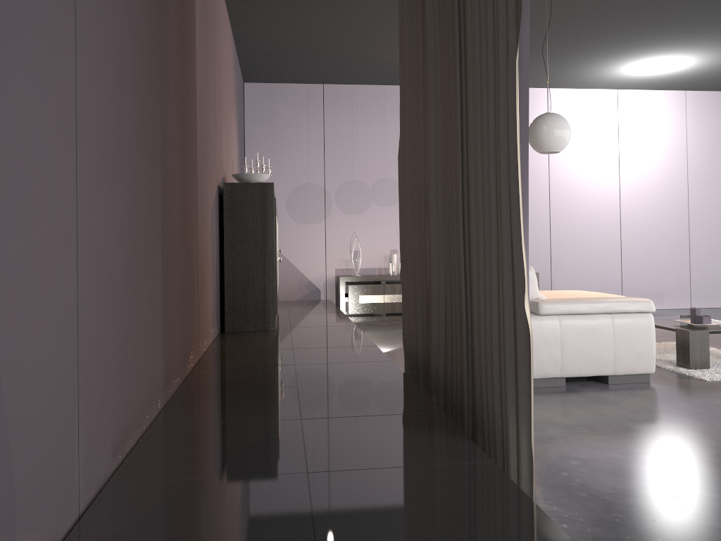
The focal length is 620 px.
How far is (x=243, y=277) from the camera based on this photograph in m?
4.50

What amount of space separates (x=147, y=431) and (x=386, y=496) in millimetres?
931

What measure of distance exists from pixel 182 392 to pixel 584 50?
232 inches

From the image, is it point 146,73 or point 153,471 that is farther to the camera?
point 146,73

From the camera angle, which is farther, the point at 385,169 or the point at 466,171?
the point at 385,169

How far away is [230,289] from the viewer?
4487 millimetres

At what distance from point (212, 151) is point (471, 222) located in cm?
235

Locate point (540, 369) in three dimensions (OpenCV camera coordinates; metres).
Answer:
(1.11, 0.80, 3.85)

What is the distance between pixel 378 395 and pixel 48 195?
1577 mm

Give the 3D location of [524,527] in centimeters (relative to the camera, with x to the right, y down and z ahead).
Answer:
(33, 59, 127)

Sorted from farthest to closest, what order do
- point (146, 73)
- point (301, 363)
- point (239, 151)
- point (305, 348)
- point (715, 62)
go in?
1. point (715, 62)
2. point (239, 151)
3. point (305, 348)
4. point (301, 363)
5. point (146, 73)

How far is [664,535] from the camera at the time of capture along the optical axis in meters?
1.88

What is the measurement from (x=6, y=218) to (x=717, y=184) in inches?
371

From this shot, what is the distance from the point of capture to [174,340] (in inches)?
103

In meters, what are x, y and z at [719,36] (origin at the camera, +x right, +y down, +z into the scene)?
(3.67, -2.08, 6.37)

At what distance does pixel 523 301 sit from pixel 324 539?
0.92m

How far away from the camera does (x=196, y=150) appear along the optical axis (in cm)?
338

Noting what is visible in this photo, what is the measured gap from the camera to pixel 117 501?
1439 millimetres

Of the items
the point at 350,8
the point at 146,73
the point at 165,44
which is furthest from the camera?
the point at 350,8

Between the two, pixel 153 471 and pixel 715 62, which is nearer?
pixel 153 471

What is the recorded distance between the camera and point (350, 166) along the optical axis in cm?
799

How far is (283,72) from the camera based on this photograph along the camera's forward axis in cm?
744

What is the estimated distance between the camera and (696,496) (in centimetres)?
216
